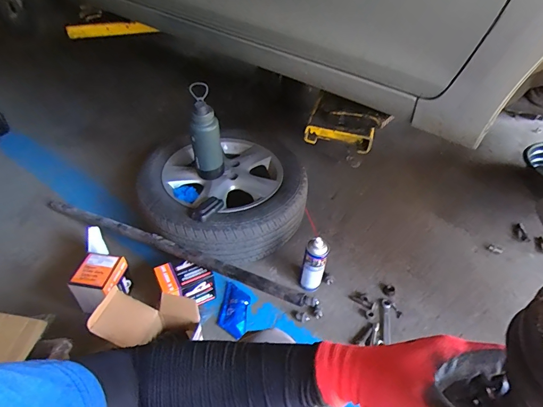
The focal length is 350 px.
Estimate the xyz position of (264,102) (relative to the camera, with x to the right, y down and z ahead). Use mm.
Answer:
(-33, -465, 1600)

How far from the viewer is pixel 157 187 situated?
1.19 meters

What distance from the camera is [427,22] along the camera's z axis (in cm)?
71.8

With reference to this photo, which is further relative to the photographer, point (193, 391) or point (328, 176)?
point (328, 176)

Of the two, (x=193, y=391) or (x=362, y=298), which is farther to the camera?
(x=362, y=298)

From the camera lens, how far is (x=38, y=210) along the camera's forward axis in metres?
1.29

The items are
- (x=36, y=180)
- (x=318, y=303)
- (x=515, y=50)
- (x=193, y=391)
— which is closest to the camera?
(x=193, y=391)

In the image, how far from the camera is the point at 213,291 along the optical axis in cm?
102.9

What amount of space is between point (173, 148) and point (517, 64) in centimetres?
105.1

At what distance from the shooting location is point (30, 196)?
1.30 metres

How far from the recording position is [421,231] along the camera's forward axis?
4.193 feet

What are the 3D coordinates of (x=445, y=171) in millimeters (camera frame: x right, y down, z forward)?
(718, -130, 1436)

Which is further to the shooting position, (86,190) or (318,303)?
(86,190)

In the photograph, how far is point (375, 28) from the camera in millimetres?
756

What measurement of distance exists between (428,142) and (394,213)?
82.5cm

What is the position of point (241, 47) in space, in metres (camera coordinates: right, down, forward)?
(-0.112, -0.582, 1.303)

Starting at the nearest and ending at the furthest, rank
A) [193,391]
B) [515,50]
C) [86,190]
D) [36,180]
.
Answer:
[193,391] → [515,50] → [36,180] → [86,190]

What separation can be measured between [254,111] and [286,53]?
79.6 cm

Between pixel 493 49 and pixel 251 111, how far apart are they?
1.18 meters

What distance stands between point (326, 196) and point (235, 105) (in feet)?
1.97

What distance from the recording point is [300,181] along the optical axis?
1.15 metres

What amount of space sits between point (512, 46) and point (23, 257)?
1432 millimetres

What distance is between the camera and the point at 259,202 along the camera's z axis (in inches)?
44.24
